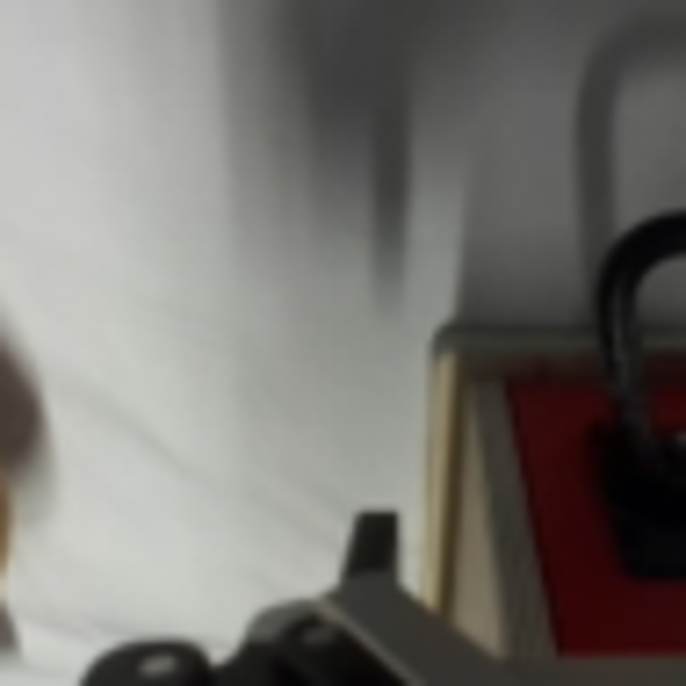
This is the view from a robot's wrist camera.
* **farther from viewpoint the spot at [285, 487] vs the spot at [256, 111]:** the spot at [285, 487]
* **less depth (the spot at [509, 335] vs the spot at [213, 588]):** the spot at [509, 335]
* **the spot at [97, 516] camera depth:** 266 millimeters
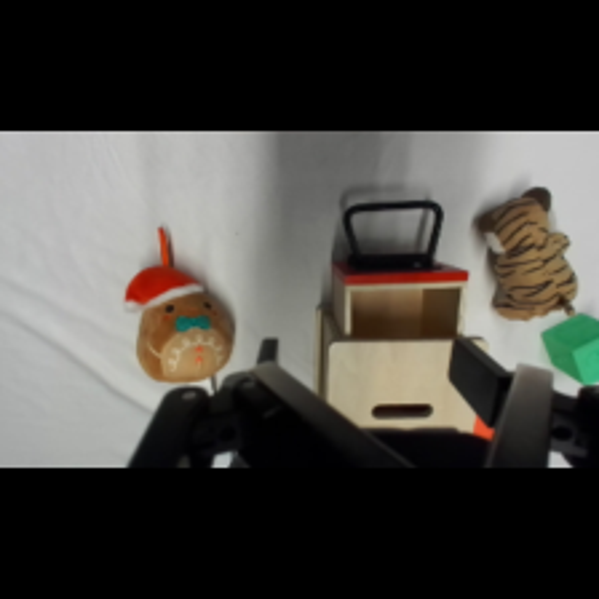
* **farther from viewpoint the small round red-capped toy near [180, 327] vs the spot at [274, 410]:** the small round red-capped toy near [180, 327]
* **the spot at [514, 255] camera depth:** 352 millimeters
